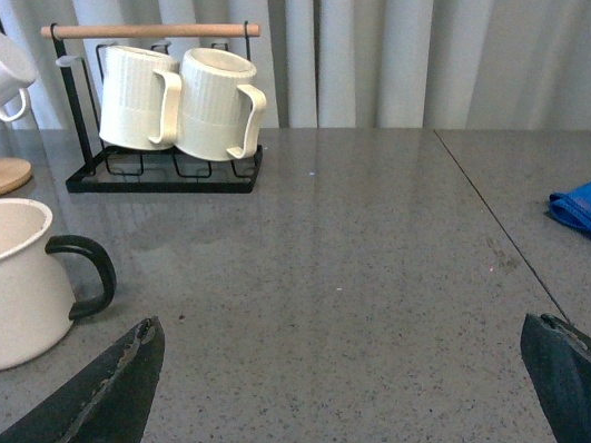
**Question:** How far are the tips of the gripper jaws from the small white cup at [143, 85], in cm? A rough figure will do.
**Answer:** 43 centimeters

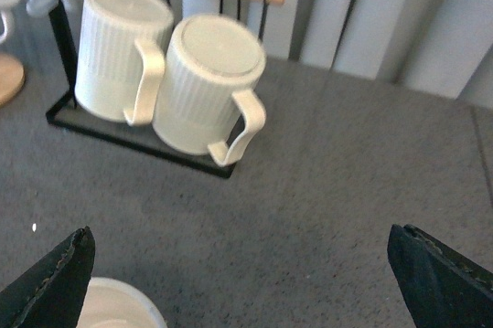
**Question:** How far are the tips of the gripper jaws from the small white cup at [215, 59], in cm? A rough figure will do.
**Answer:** 20 centimeters

